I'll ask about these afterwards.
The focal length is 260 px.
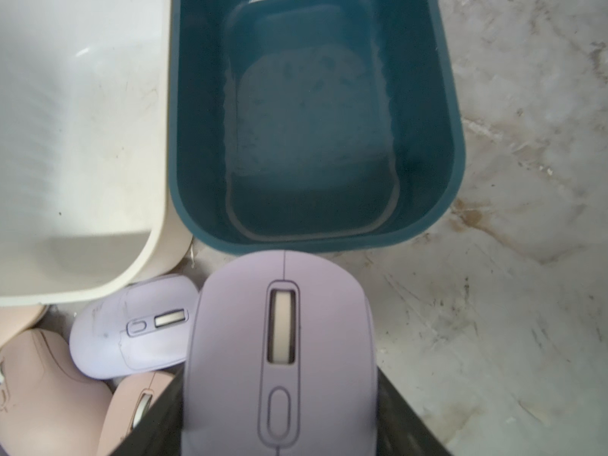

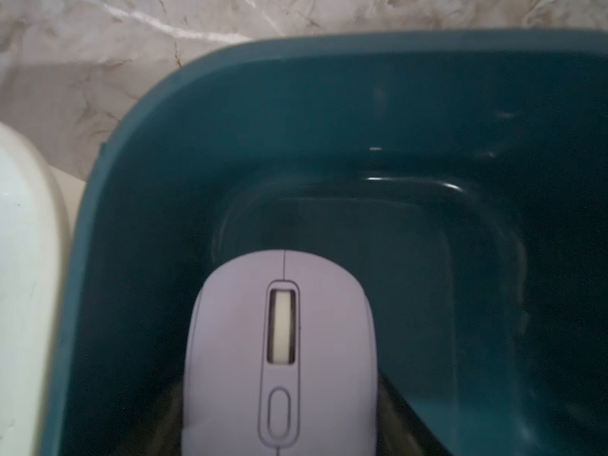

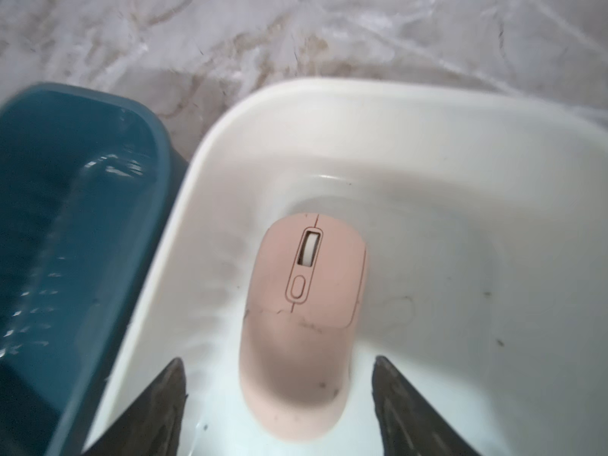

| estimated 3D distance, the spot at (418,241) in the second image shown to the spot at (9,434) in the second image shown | 8.5 in |
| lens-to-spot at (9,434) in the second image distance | 4.5 in |
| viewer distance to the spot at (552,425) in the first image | 7.0 in |
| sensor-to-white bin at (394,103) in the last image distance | 4.1 in |
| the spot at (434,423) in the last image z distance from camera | 2.7 in |
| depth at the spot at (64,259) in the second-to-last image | 2.3 in |
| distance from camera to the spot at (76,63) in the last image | 9.6 in |
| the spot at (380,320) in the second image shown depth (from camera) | 4.5 in |
